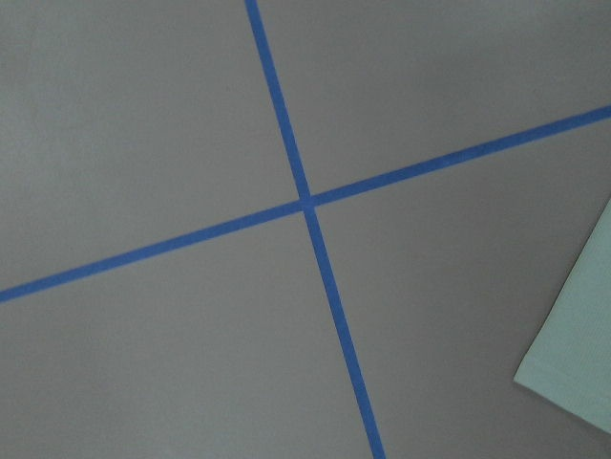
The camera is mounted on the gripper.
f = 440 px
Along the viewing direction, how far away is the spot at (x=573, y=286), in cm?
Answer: 35.3 centimetres
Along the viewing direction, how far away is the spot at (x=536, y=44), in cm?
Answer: 36.5 centimetres
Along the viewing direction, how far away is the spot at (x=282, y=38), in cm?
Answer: 38.0 centimetres
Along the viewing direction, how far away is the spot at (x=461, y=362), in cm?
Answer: 36.2 centimetres
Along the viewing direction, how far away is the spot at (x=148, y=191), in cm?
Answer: 38.5 centimetres
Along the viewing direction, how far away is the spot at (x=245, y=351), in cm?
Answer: 37.5 centimetres
